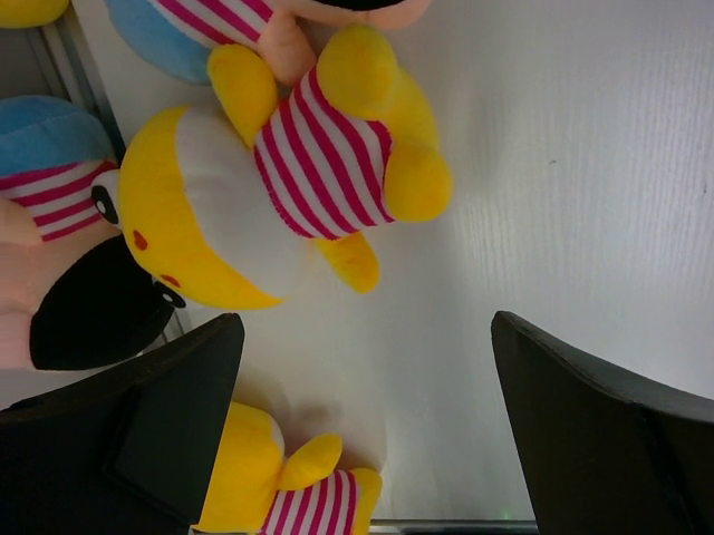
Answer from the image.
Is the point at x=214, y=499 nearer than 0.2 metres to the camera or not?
Nope
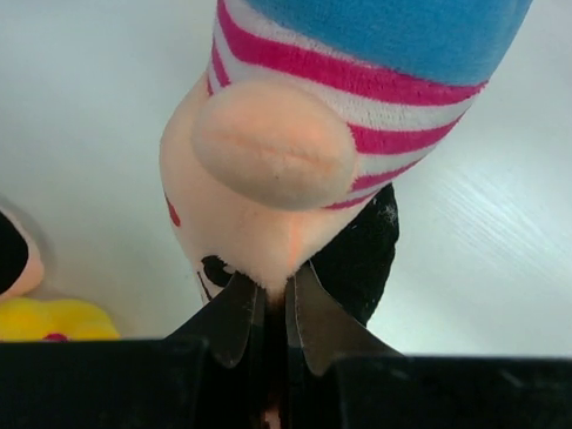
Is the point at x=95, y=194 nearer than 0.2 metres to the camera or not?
Nope
